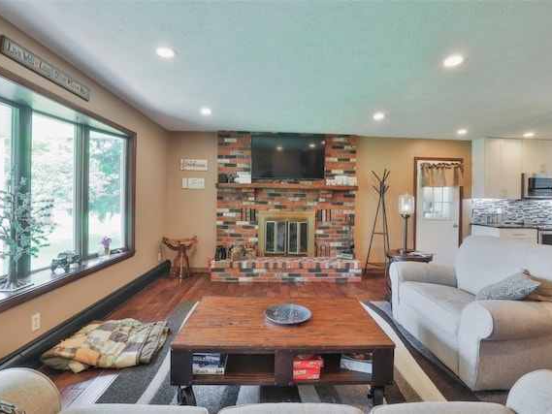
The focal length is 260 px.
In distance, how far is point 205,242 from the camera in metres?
4.39

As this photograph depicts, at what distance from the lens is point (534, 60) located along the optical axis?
1940 mm

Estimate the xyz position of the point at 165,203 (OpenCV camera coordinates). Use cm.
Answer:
(-182, -7, 432)

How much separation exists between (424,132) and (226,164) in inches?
127

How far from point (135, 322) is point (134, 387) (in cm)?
85

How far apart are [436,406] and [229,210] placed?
379 centimetres

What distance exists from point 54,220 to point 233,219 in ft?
7.69

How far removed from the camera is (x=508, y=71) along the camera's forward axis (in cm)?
210

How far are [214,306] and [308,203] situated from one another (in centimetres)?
282

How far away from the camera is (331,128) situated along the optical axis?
155 inches

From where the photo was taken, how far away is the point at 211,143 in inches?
172

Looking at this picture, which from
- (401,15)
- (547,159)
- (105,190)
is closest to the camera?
(401,15)

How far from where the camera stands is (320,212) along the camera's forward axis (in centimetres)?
438

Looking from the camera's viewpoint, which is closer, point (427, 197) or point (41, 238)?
point (41, 238)

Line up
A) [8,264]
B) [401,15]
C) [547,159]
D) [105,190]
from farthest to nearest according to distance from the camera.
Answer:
[547,159]
[105,190]
[8,264]
[401,15]

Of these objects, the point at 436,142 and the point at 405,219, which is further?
the point at 436,142

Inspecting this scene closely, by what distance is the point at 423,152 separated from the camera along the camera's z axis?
14.8 feet

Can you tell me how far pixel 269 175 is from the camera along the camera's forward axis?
14.0 feet

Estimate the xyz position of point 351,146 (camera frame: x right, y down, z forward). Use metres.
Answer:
(1.29, -1.02, 4.38)

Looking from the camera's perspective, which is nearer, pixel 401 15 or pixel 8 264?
pixel 401 15

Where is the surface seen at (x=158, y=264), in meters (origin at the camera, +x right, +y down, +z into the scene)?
(-1.80, 0.88, 4.03)

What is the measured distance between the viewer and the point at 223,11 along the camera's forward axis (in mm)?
1525

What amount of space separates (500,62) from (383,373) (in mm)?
2409
